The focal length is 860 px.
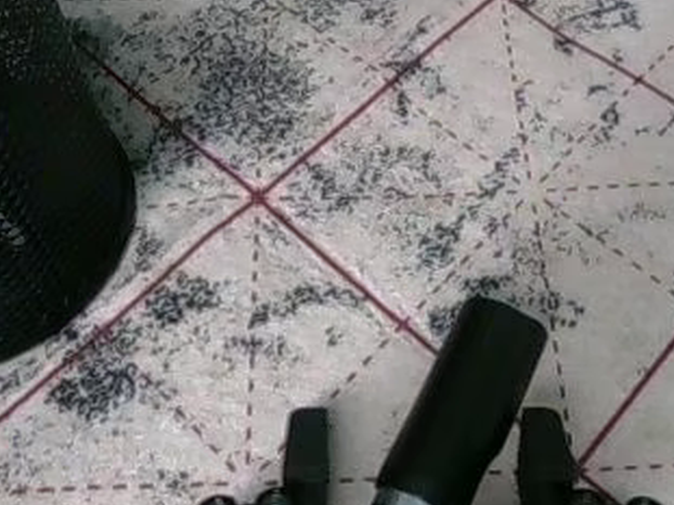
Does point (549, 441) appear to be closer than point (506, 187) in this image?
Yes

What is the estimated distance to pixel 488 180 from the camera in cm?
21.6

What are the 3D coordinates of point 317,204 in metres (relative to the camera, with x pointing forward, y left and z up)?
(0.214, 0.005, 0.012)

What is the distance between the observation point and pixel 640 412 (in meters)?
0.186

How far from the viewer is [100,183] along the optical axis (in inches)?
7.64

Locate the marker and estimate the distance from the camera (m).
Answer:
[438, 436], 0.169 m

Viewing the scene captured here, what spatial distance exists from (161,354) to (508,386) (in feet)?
0.254

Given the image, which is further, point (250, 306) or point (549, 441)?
point (250, 306)

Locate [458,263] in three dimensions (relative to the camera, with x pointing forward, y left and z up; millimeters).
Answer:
(205, -29, -2)

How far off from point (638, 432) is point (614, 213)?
55 mm

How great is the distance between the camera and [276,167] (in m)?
0.220

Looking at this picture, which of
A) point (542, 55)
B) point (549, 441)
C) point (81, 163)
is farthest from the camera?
point (542, 55)

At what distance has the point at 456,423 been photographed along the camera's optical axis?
170mm

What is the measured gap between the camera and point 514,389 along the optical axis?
0.175m

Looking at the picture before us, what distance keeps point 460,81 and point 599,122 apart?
0.039m

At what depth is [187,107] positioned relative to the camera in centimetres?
23.0

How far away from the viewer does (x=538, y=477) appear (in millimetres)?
145

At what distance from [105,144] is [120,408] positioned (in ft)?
0.195
